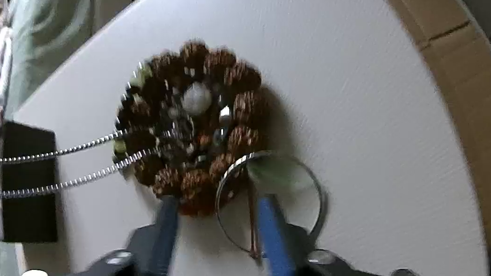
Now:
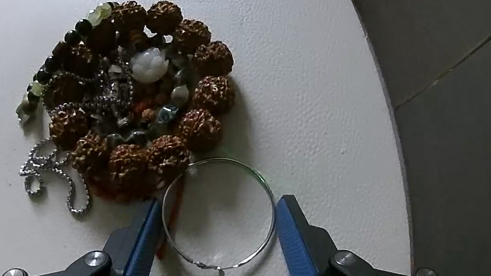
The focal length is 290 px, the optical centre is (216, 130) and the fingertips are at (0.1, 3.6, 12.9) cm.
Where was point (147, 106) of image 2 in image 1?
[204, 134]
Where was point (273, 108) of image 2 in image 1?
[308, 101]
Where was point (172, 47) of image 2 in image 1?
[209, 78]
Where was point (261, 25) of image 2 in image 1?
[282, 26]
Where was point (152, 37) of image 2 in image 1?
[194, 74]
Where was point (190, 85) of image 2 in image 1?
[231, 106]
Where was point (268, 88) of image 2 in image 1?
[300, 83]
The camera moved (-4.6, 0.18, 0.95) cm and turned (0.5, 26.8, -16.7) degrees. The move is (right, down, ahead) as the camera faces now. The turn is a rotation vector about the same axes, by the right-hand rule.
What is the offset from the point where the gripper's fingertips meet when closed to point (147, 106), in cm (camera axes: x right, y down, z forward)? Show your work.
Same point in image 1: (204, 134)
Lens distortion: small
With the camera's turn undone = (204, 134) rotated by (-0.5, -26.8, 16.7) degrees = (55, 111)
Shift in x = 55 - 147 = -92 px
Pixels from centre = 55 - 216 = -161 px
Depth = (focal length · move right - pixels from centre · move ahead) / shift = (290 · (-4.6) - (-161) · 0.95) / (-92) = (-1334 - (-152.95)) / (-92) = -1181.05 / (-92) = 12.8 cm
Right of the camera = (x - centre x) · depth / focal length = (147 - 216) · 12.8 / 290 = -3.0 cm
Down from the camera = (y - centre y) · depth / focal length = (106 - 130) · 12.8 / 290 = -1.1 cm
Offset = (right, down, depth) - fingertips = (-3.0, -1.1, 12.8) - (0.1, 3.6, 12.9) = (-3.1, -4.7, -0.1) cm
Between the fingers? no
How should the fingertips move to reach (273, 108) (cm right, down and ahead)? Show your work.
Same point in image 1: (308, 101)
Lens distortion: small
With the camera's turn undone = (308, 101) rotated by (-0.5, -26.8, 16.7) degrees = (175, 112)
Shift in x = 175 - 273 = -98 px
Pixels from centre = 175 - 216 = -41 px
Depth = (focal length · move right - pixels from centre · move ahead) / shift = (290 · (-4.6) - (-41) · 0.95) / (-98) = (-1334 - (-38.95)) / (-98) = -1295.05 / (-98) = 13.2 cm
Right of the camera = (x - centre x) · depth / focal length = (273 - 216) · 13.2 / 290 = 2.6 cm
Down from the camera = (y - centre y) · depth / focal length = (108 - 130) · 13.2 / 290 = -1.0 cm
Offset = (right, down, depth) - fingertips = (2.6, -1.0, 13.2) - (0.1, 3.6, 12.9) = (2.5, -4.6, 0.3) cm
Between the fingers? no
